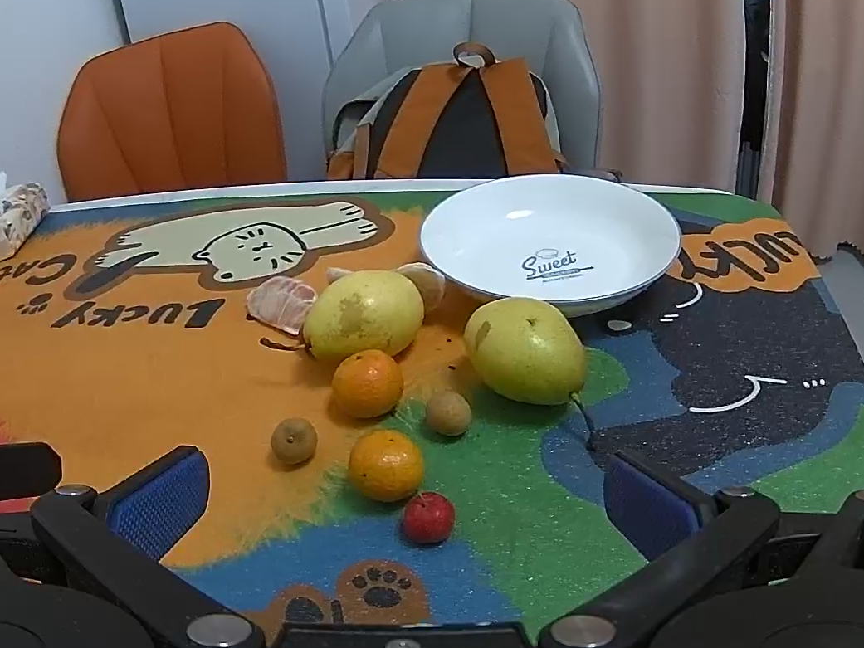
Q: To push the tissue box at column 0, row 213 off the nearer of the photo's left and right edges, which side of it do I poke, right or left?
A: right
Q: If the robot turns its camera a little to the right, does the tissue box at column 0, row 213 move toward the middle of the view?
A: no
